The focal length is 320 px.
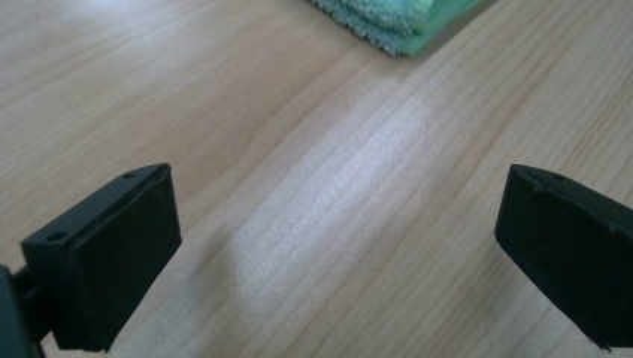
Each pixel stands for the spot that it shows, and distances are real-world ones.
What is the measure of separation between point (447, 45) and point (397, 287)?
11.5 cm

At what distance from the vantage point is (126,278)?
0.221 ft

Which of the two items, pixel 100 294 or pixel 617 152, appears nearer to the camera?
pixel 100 294

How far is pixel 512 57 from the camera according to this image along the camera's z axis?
0.487 feet

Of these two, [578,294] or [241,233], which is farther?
[241,233]

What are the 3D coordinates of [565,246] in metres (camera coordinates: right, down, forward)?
(0.054, 0.015, 0.069)

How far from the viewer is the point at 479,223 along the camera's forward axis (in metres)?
0.11

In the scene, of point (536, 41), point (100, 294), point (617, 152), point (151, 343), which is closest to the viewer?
point (100, 294)

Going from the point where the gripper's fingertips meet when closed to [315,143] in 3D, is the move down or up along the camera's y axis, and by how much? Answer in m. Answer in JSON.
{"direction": "up", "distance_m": 0.020}

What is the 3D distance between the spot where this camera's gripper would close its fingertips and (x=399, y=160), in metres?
0.03

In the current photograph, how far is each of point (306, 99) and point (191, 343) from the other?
10.0 centimetres

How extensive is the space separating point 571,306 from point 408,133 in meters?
0.08

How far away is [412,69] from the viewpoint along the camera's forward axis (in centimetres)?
14.6

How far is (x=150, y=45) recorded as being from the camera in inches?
6.10

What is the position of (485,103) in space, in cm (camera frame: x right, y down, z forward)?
(7.3, -3.2, 13.7)

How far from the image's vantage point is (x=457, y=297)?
10.4 centimetres

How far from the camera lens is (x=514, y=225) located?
0.273 ft

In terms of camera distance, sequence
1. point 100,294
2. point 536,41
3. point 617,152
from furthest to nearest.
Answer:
point 536,41
point 617,152
point 100,294

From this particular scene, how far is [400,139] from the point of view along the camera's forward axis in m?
0.13

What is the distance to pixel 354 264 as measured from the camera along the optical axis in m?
0.11

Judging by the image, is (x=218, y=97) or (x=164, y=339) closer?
(x=164, y=339)

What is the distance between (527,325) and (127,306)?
0.368 ft

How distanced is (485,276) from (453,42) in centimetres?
10.8

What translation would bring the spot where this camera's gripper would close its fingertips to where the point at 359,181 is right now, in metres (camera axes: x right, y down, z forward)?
(0.006, -0.006, 0.010)

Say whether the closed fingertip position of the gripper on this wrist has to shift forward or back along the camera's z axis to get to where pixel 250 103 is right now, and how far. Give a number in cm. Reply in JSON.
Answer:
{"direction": "forward", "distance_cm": 2.6}

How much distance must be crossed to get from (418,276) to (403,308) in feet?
0.04

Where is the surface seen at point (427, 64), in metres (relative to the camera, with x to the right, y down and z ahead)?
(0.051, -0.052, 0.147)
